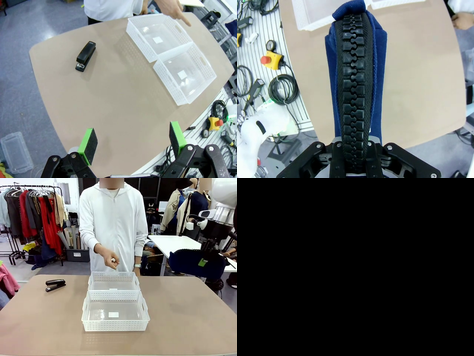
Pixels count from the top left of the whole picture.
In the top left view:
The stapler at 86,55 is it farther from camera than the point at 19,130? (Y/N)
N
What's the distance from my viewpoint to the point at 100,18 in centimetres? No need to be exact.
66 cm
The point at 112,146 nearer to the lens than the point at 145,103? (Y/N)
Y
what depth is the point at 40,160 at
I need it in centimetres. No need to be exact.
102 cm
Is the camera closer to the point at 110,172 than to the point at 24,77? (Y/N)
Y
